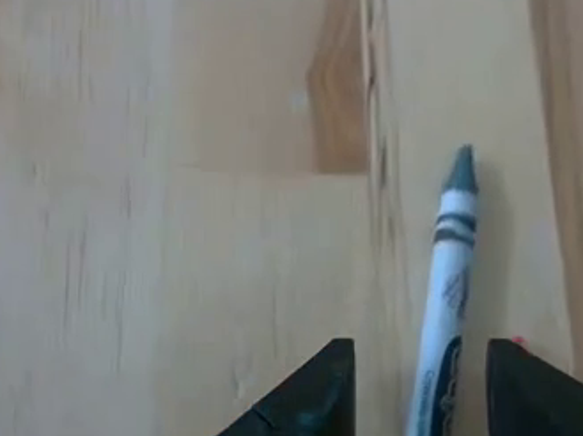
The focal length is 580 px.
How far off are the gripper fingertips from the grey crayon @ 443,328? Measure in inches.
Close to 0.4 in.
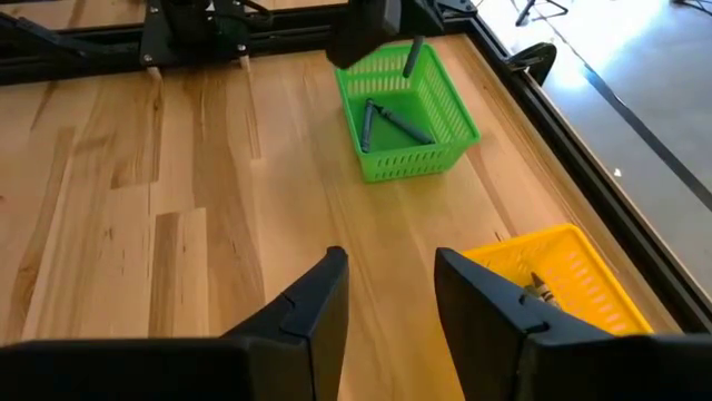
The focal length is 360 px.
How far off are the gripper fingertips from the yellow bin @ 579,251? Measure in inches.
Close to 8.7 in.
